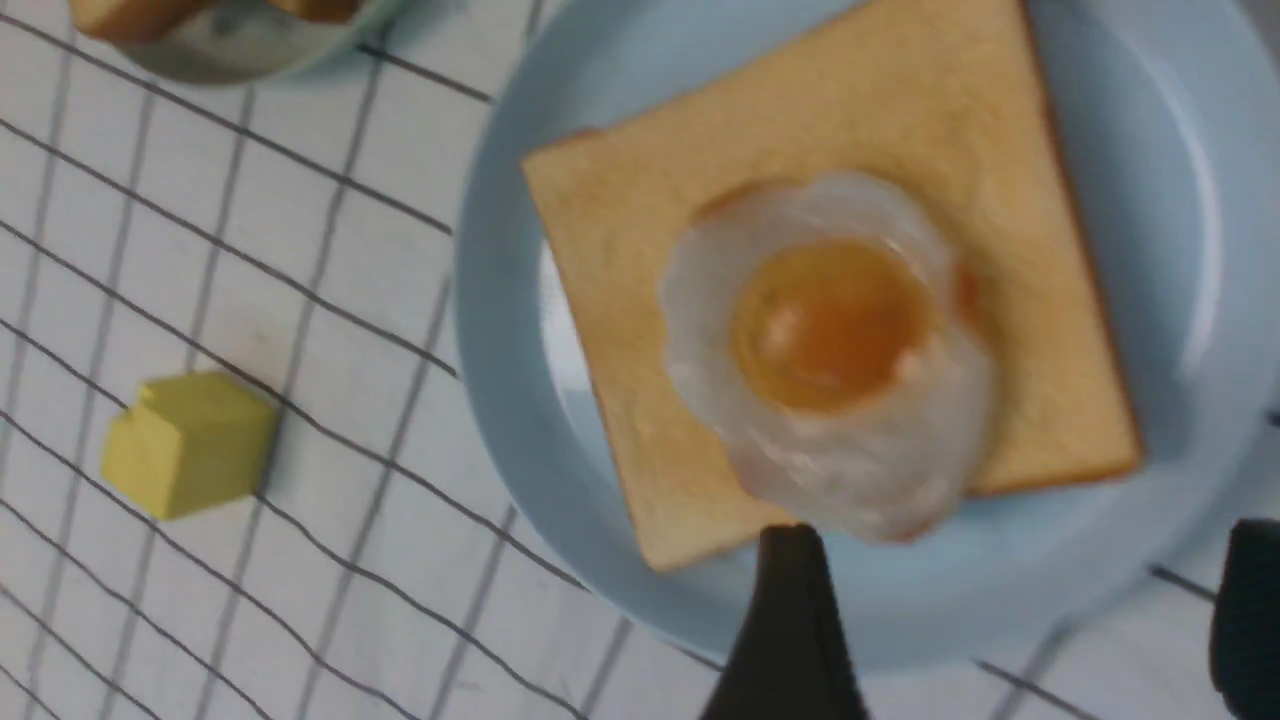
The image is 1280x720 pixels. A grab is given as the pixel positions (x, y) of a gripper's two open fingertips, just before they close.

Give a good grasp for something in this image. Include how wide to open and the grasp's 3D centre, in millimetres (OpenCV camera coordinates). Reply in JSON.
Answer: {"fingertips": [[188, 523], [245, 343]], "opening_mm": 78, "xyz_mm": [-156, 21, 320]}

